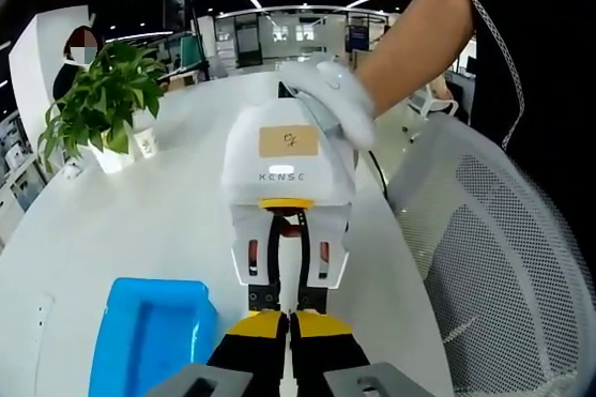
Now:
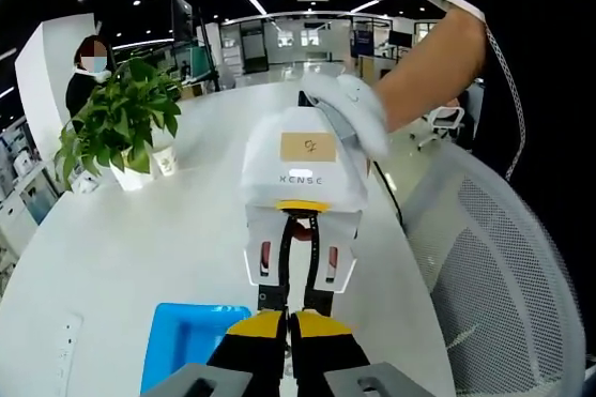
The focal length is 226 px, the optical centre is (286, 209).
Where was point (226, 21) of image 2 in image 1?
[220, 15]
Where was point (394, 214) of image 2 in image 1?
[381, 192]
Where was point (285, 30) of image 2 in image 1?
[280, 24]
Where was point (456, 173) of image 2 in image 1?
[449, 145]
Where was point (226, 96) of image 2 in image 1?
[215, 85]
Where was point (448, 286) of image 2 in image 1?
[444, 270]
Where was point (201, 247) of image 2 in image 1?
[172, 225]
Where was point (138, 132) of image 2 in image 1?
[118, 112]
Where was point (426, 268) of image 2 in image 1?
[419, 252]
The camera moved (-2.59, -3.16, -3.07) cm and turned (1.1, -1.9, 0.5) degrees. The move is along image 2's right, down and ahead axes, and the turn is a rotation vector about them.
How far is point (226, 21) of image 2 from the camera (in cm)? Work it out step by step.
In image 1: (220, 15)
Lens distortion: too large to triangulate
Depth by eye ≈ 391.0 cm
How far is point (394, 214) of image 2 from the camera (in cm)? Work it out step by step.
In image 1: (381, 192)
Lens distortion: too large to triangulate
Depth by eye ≈ 37.5 cm
